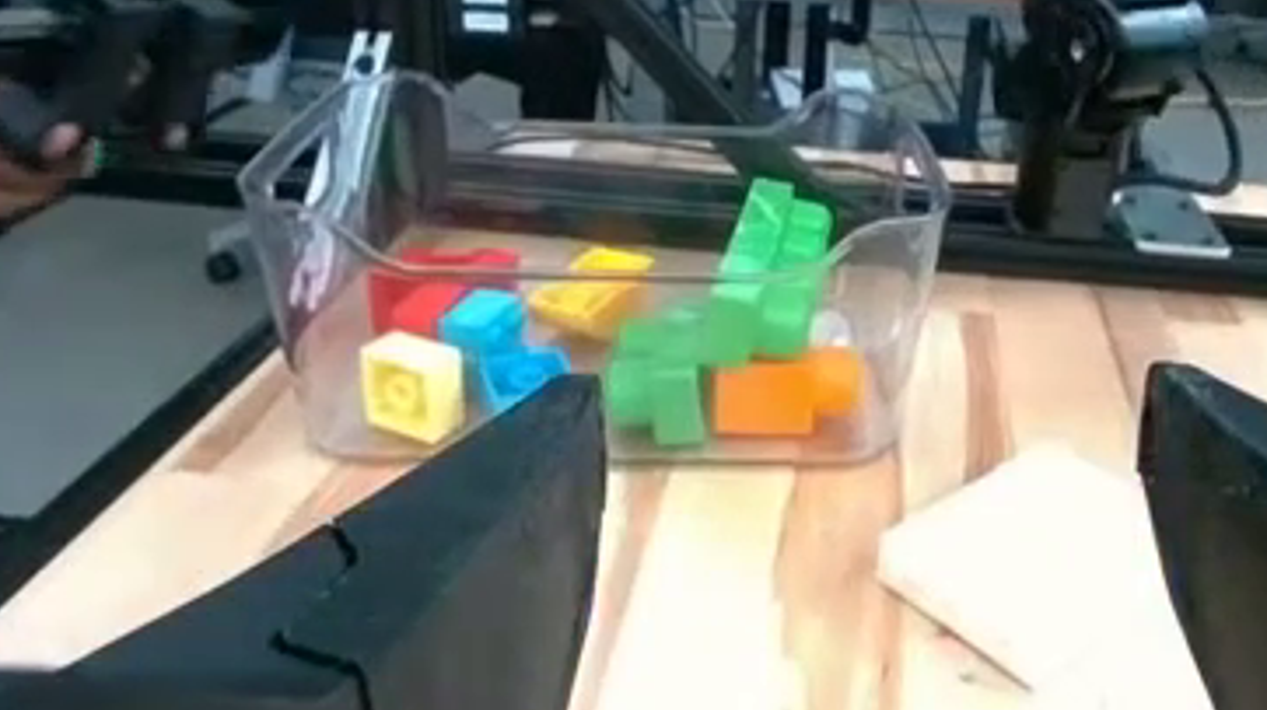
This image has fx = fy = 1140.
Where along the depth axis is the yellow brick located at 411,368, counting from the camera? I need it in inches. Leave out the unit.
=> 16.0
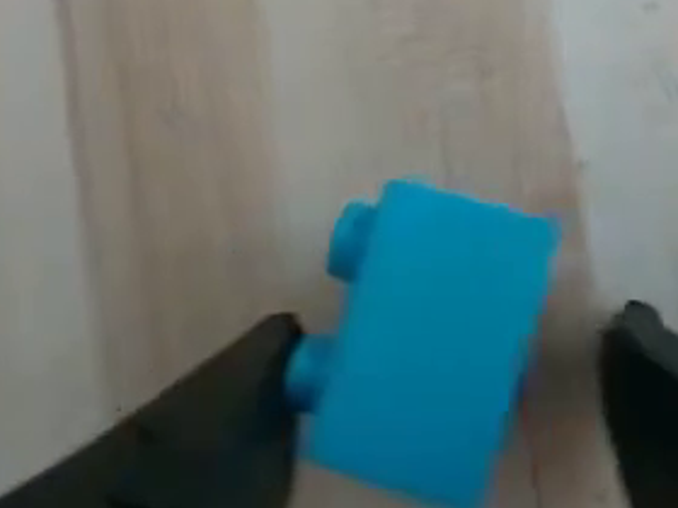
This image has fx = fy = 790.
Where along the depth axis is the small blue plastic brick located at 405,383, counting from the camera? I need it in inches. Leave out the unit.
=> 3.2
